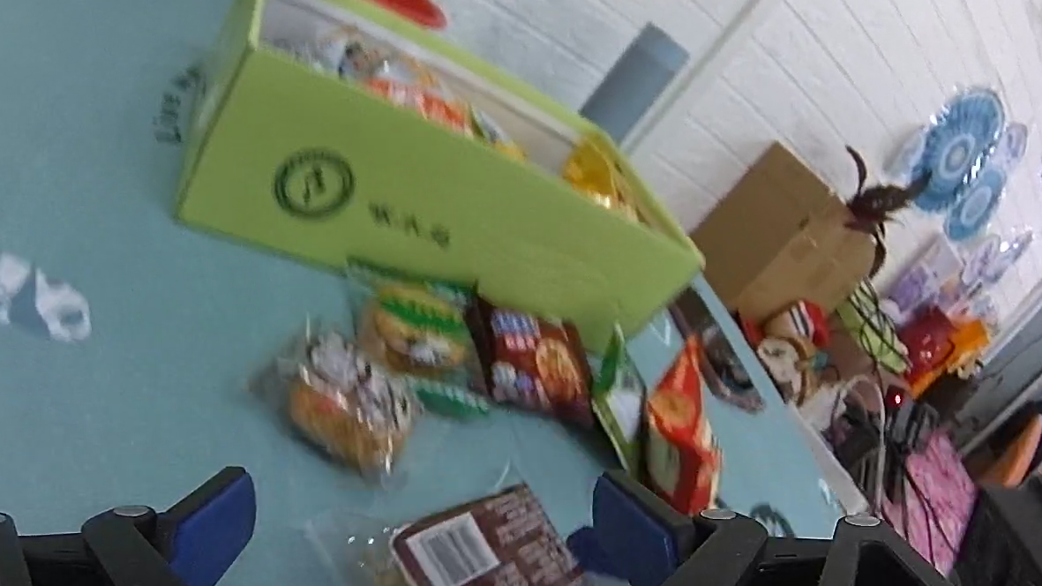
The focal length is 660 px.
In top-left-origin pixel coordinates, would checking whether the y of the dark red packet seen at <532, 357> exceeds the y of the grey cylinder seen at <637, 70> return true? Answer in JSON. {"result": "yes"}
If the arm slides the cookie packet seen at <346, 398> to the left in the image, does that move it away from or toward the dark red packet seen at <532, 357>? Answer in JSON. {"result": "away from"}
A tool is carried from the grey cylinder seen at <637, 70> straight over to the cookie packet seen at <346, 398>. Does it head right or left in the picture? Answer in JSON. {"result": "left"}
